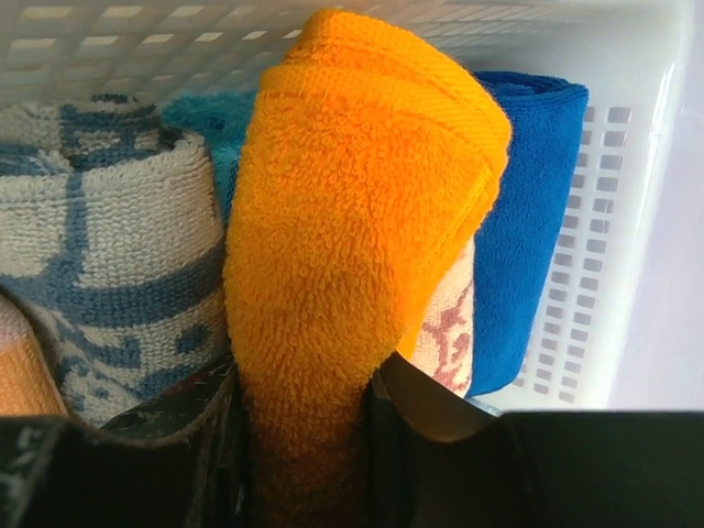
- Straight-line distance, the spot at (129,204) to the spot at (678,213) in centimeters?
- 23.4 centimetres
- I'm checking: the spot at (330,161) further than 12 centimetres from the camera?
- no
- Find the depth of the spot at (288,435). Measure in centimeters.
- 10.0 centimetres
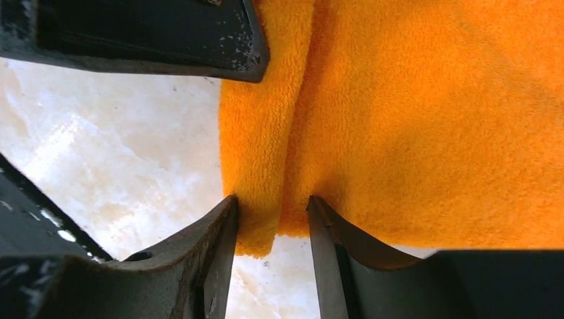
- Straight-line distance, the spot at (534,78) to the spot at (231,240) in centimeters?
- 14.5 centimetres
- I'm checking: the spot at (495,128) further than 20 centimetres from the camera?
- no
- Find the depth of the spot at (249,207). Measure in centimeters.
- 14.4 centimetres
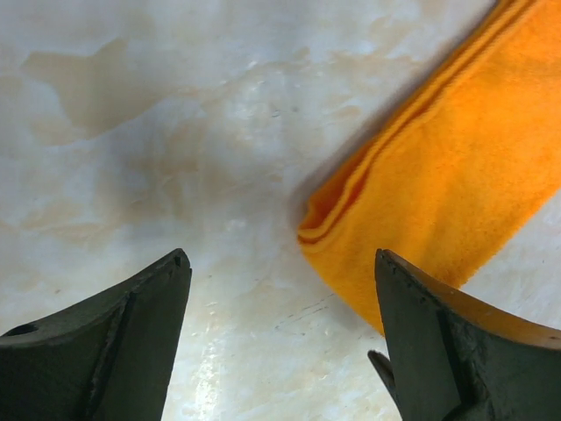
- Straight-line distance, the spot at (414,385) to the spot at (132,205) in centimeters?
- 11.8 centimetres
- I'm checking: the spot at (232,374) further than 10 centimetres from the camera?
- yes
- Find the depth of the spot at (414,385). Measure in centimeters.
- 10.5 centimetres
